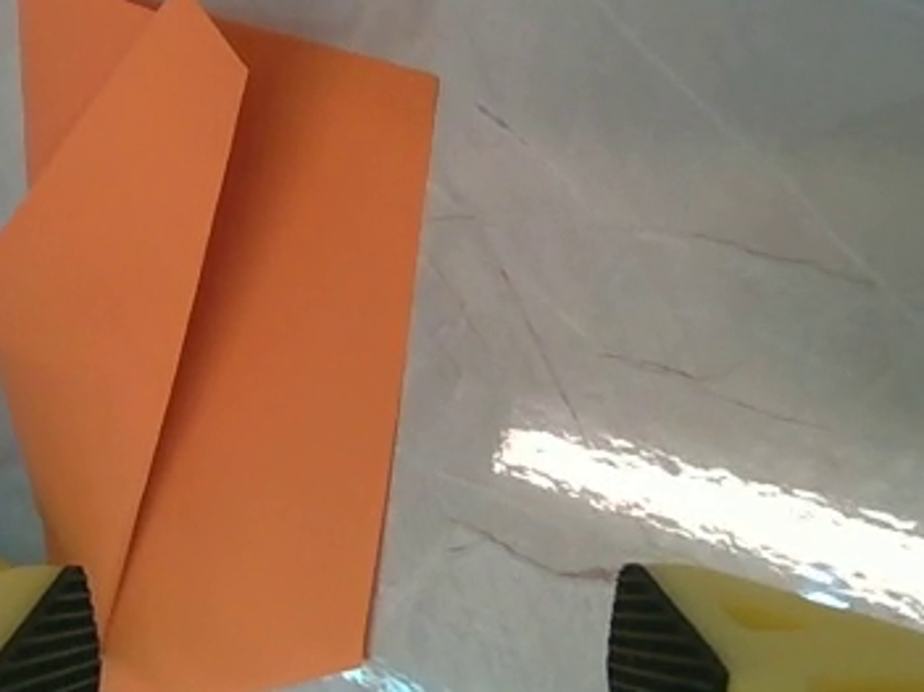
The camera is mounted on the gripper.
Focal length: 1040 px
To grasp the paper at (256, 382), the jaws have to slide left.
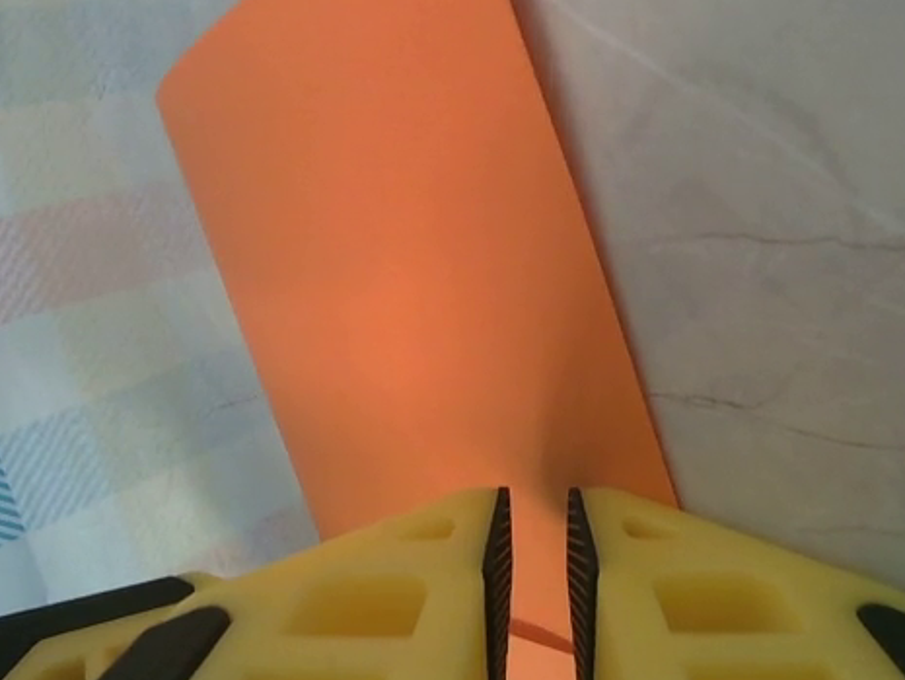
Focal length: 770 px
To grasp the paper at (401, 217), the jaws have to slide left.
